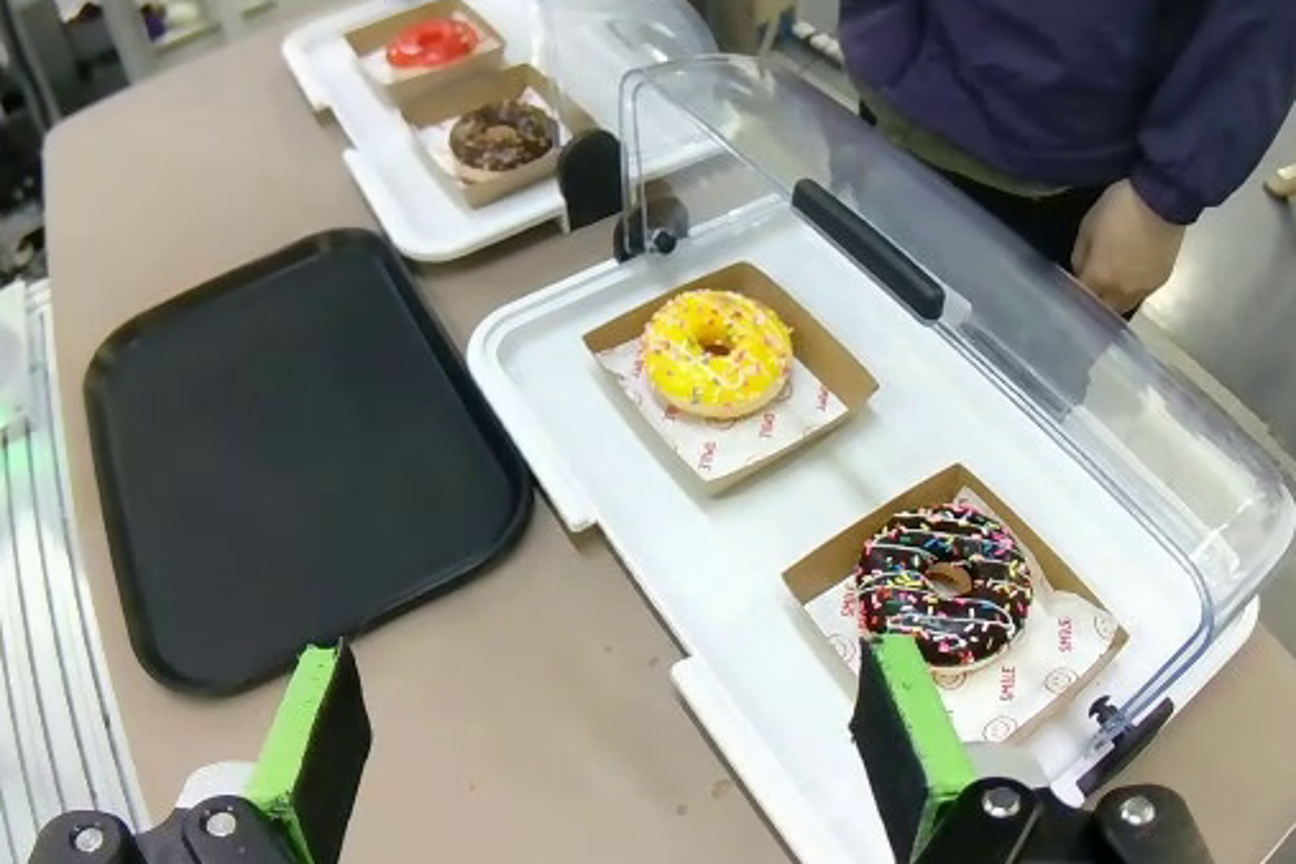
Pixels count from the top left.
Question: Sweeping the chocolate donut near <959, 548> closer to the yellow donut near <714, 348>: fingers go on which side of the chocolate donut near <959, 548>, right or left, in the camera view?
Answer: right

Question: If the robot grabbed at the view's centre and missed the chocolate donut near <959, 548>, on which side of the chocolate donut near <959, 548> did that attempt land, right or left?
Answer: left

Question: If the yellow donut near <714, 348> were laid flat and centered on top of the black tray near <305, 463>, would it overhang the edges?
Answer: no

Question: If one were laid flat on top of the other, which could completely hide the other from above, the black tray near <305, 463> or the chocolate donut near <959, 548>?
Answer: the black tray

